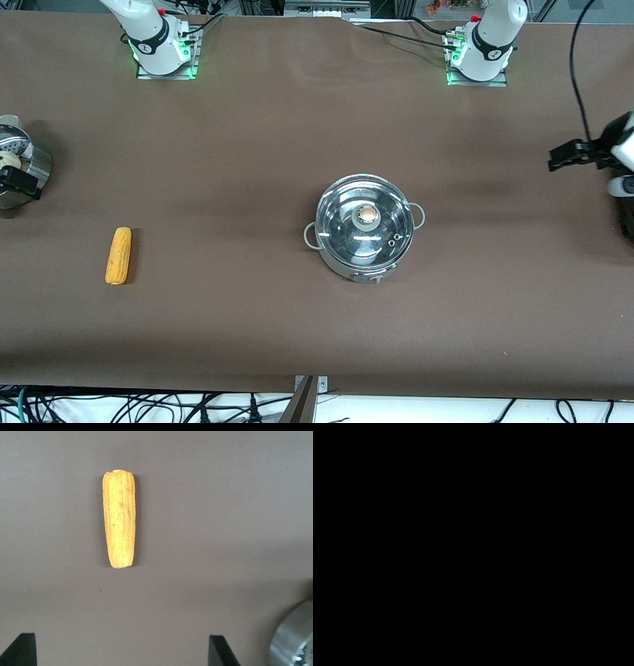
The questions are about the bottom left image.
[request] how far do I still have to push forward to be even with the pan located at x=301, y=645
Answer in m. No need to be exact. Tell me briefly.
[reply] The gripper's remaining advance to be level with the pan located at x=301, y=645 is 0.27 m.
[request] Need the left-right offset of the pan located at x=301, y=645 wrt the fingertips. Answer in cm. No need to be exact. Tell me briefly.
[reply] Laterally, the pan located at x=301, y=645 lies away from the gripper tips by 26 cm right.
